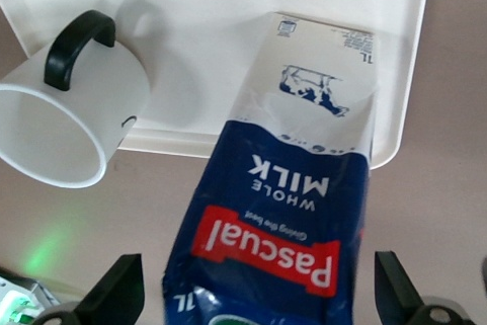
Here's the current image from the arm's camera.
Suppose someone pokes the cup so it slides left in the picture; does it go toward the centre or away from the centre of the frame? Return JSON. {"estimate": "away from the centre"}
Would the centre of the photo get closer to the cup if the cup were nudged slightly rightward? Return JSON. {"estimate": "yes"}
